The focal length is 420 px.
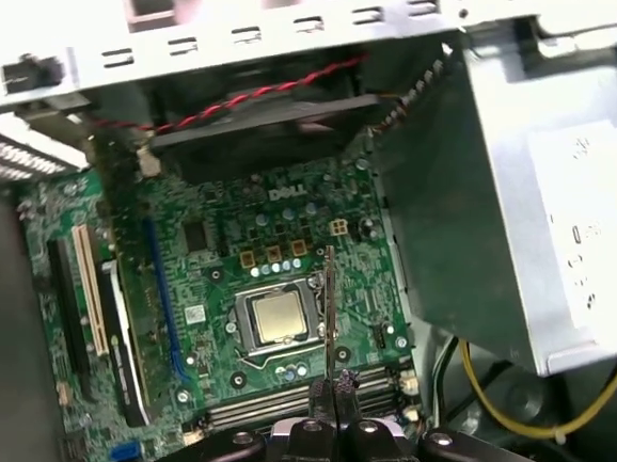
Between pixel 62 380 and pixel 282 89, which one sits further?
pixel 62 380

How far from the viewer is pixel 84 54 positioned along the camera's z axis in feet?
0.46

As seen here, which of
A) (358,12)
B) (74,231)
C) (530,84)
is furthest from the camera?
(74,231)

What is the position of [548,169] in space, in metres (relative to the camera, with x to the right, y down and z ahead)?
(0.097, -0.025, 0.171)

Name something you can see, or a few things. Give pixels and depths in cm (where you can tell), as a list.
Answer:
- grey power-supply box (520,214): 17.0 cm
- processor socket (278,317): 29.2 cm
- yellow cable (519,427)
- stick (330,313)

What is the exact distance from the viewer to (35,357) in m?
0.27

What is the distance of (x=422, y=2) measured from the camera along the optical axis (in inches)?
6.08

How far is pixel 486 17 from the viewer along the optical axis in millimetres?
158

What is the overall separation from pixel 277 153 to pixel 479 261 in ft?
0.38

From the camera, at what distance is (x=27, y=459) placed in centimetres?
24.2

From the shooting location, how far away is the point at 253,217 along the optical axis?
300mm

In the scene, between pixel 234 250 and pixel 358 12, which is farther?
pixel 234 250

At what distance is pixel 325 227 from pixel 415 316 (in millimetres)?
93

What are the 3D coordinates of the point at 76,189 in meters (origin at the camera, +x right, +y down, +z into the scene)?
(-0.160, -0.029, 0.288)

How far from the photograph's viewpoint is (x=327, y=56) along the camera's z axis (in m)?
0.16

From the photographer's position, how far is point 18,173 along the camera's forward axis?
262mm

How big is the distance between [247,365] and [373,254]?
0.389 ft

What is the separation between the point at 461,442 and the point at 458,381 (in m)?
0.24
